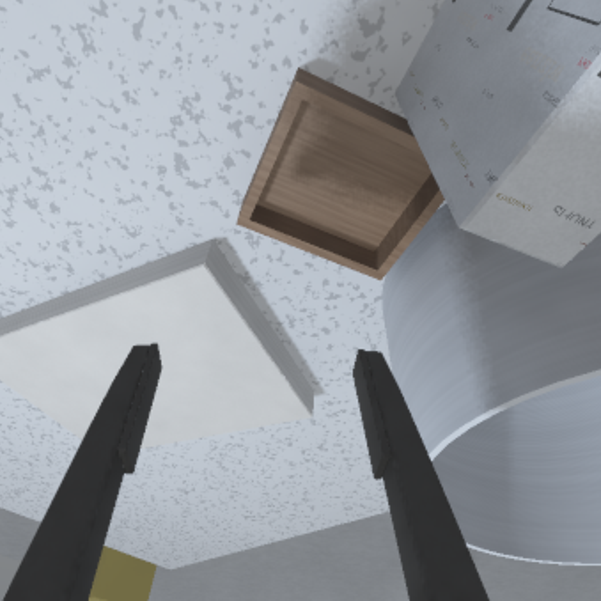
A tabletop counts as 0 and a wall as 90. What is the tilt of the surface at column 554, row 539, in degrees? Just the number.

89

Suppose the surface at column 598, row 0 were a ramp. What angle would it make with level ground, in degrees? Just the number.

90

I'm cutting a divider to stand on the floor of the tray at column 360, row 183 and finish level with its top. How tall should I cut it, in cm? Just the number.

1.5

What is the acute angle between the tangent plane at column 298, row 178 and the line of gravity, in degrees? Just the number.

90

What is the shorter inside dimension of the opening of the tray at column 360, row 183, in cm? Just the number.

5.5

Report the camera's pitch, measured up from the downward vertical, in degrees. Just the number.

43

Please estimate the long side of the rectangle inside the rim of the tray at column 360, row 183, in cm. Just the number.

6.4

